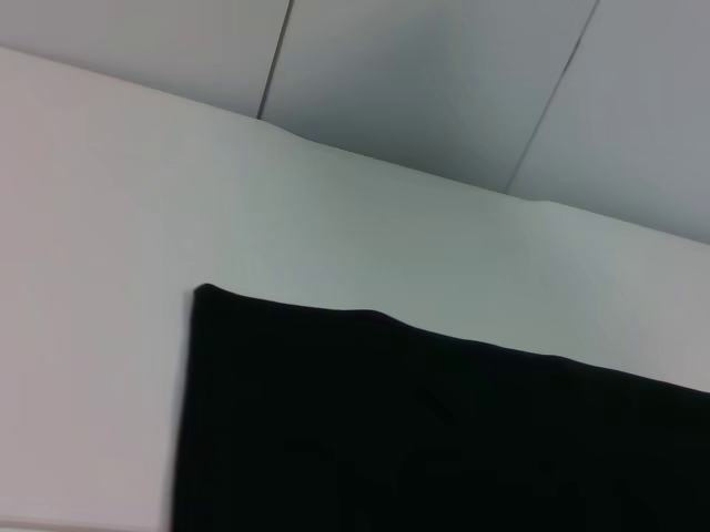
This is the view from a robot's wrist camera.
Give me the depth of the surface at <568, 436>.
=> 17.0 inches.
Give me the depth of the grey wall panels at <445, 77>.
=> 34.1 inches.
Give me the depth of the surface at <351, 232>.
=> 23.7 inches.
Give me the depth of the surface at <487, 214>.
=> 30.5 inches.
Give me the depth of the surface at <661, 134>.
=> 37.8 inches.
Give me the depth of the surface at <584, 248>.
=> 30.8 inches.
